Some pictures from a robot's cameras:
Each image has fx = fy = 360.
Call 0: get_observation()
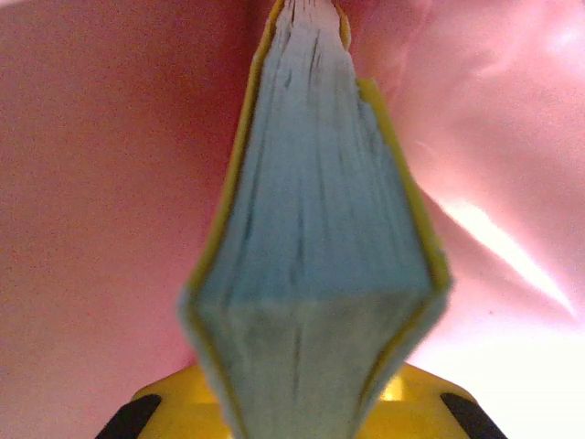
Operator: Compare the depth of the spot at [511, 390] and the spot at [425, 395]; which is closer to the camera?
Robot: The spot at [425, 395].
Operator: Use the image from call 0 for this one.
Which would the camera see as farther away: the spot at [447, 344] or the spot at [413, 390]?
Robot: The spot at [447, 344].
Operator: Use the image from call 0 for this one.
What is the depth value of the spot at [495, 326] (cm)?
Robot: 17.5 cm.
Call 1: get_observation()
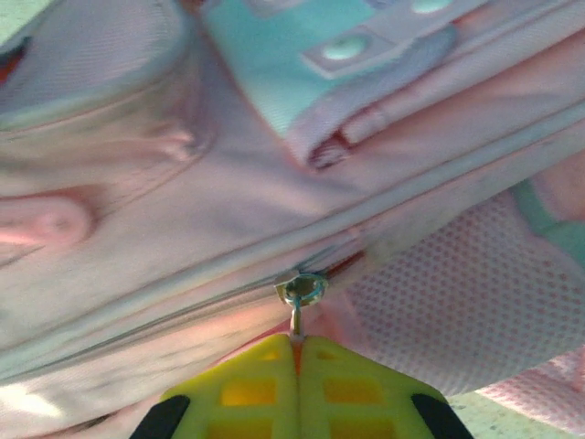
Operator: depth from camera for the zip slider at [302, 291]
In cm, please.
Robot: 9.5 cm.
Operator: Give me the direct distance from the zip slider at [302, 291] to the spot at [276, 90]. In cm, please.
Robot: 6.2 cm.
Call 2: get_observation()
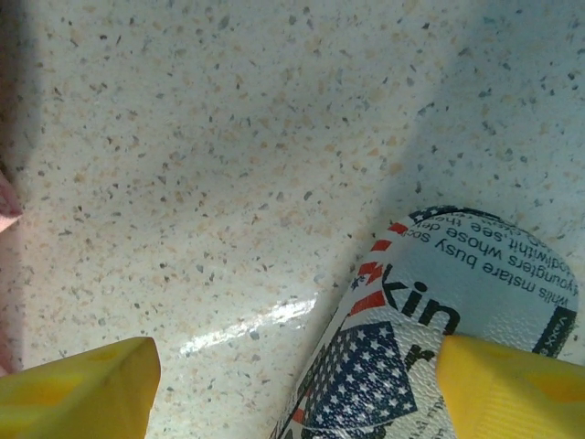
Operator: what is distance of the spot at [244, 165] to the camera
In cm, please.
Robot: 12.0 cm.
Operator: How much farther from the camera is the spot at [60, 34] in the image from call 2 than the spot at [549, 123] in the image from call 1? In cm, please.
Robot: 2.1 cm.
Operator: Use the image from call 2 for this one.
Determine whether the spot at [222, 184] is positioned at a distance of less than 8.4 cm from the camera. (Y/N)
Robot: N.
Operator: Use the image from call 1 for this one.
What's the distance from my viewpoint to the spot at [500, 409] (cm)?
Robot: 17.2 cm.
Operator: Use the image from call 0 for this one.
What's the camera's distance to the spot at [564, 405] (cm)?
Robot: 15.2 cm.
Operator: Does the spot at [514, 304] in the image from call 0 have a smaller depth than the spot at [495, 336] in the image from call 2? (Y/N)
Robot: N.
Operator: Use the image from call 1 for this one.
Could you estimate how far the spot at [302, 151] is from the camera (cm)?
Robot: 9.8 cm.
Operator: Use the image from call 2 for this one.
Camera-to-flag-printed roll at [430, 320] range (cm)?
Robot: 9.3 cm.
